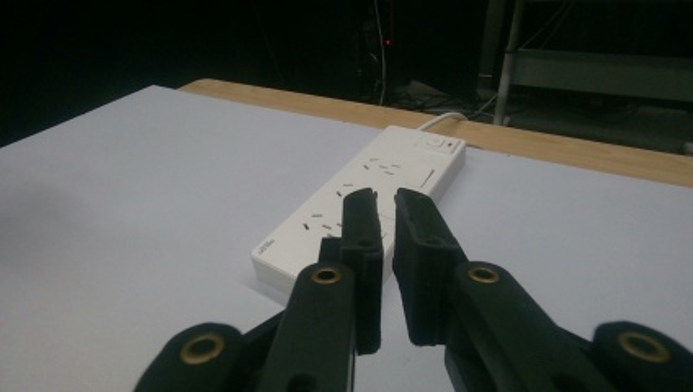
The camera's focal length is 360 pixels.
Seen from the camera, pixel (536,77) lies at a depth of 1.528 meters.
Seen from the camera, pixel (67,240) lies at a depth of 0.311 meters.
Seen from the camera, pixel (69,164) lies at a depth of 0.422 meters.
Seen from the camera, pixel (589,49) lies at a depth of 1.700 meters.
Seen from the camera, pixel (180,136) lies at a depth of 0.461 meters.
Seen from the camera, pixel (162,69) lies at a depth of 1.028 meters.
